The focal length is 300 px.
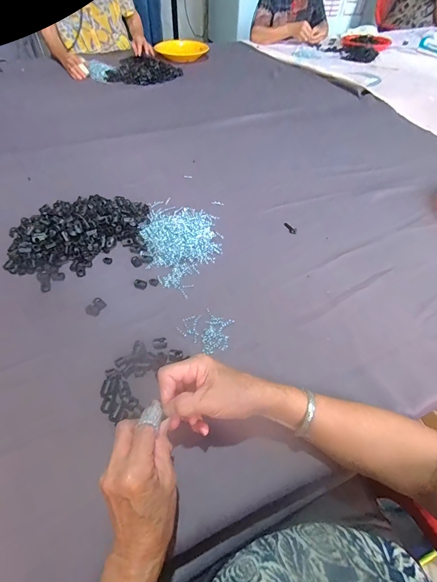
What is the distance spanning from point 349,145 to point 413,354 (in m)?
1.10

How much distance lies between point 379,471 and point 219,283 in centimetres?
33.7

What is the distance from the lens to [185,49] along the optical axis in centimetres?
146.8

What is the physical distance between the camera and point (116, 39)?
4.795 ft

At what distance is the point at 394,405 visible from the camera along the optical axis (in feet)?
1.33

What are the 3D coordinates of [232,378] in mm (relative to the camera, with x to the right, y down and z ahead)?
(16, 96, 328)

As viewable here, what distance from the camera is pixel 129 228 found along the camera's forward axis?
59.4 centimetres

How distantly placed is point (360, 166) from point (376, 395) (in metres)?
1.14

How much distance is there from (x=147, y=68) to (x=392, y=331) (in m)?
1.34

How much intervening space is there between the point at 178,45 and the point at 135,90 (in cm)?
55.9

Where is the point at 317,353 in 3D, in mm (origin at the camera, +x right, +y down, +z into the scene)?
(150, 94, 451)

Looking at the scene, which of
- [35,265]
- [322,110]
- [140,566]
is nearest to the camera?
[140,566]

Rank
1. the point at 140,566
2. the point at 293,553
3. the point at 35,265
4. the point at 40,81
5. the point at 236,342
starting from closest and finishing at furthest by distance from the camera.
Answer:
the point at 140,566
the point at 293,553
the point at 236,342
the point at 35,265
the point at 40,81

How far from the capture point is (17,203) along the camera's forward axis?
812mm

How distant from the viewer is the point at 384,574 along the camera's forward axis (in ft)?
0.98

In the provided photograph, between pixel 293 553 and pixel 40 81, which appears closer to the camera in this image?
pixel 293 553

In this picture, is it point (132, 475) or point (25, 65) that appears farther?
point (25, 65)

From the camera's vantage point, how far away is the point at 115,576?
26.1 centimetres

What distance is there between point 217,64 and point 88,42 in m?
0.61

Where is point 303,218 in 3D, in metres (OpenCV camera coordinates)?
(0.179, -0.153, 0.630)

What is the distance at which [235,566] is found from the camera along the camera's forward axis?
0.33 m

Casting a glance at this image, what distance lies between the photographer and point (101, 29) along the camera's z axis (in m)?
1.38

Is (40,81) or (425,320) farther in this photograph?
(40,81)
